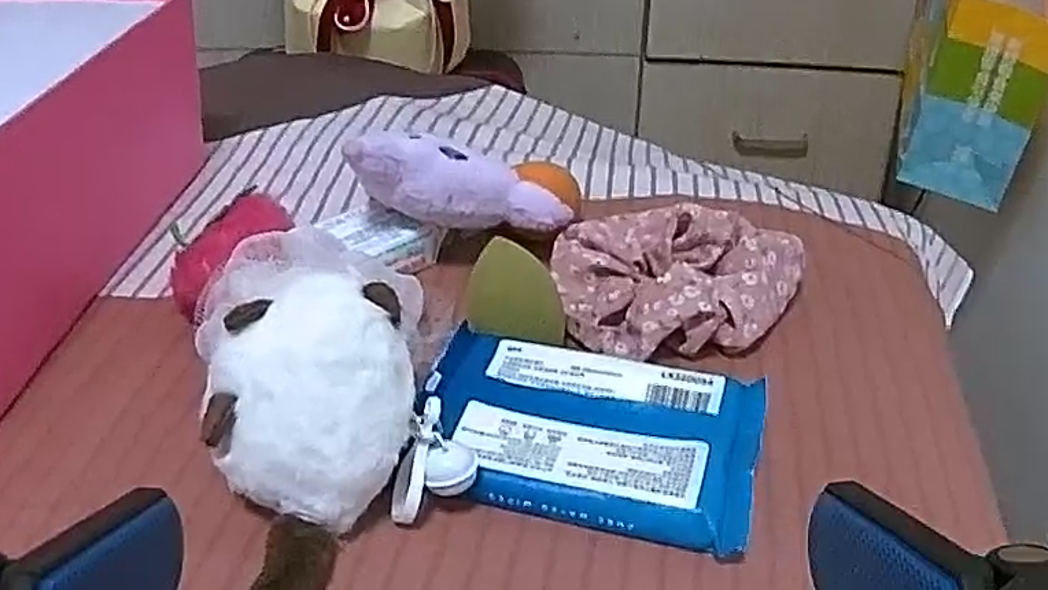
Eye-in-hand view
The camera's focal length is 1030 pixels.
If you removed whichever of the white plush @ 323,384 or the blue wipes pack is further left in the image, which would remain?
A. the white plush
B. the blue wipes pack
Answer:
B
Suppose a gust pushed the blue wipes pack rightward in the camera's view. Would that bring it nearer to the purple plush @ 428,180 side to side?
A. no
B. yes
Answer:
A
